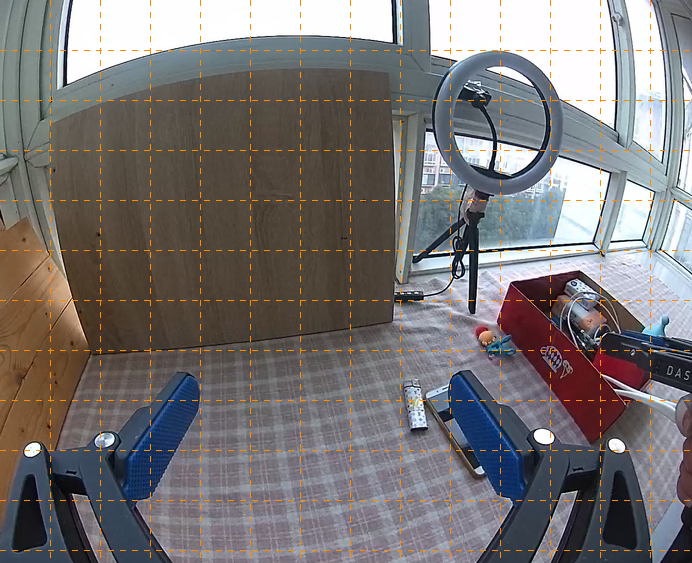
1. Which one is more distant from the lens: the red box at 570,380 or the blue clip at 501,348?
blue clip
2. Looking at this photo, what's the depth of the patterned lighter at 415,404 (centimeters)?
36.2
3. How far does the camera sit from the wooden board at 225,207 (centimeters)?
38.8
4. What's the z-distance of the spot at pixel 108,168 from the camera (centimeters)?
31.4
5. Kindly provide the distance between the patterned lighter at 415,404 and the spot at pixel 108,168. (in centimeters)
54.5
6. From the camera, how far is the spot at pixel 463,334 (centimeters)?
49.4
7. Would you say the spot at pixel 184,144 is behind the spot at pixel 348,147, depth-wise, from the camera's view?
No.
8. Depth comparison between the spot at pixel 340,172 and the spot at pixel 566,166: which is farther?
spot at pixel 566,166
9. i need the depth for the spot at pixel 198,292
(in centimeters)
41.5
